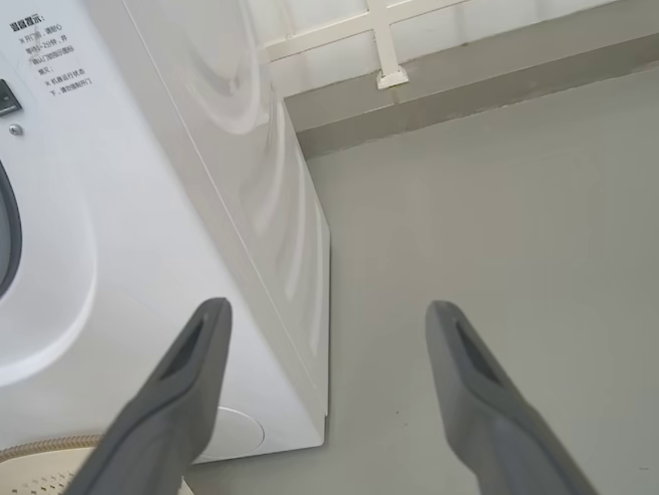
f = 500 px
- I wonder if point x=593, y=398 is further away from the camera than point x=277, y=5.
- No.
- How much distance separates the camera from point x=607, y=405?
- 0.507 m.
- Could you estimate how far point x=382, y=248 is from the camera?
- 0.809 m.
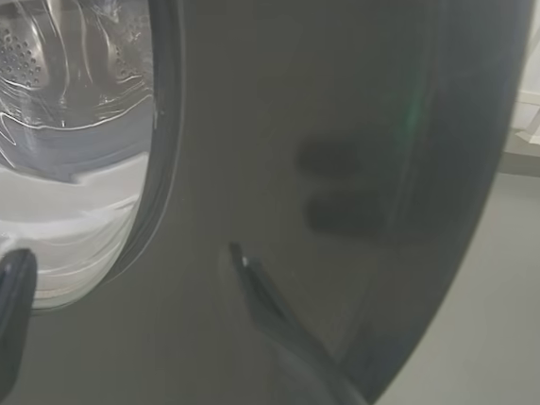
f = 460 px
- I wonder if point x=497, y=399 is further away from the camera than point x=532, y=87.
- No.
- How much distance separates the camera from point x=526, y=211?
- 1.363 m.
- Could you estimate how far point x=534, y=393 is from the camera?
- 0.828 m.
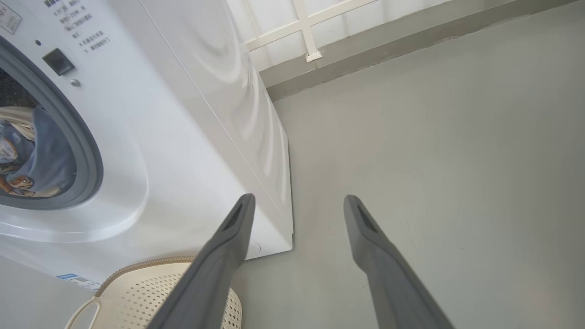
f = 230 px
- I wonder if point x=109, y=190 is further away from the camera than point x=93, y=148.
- Yes.
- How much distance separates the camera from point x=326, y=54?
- 1.002 m.
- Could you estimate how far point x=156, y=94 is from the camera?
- 0.226 m.
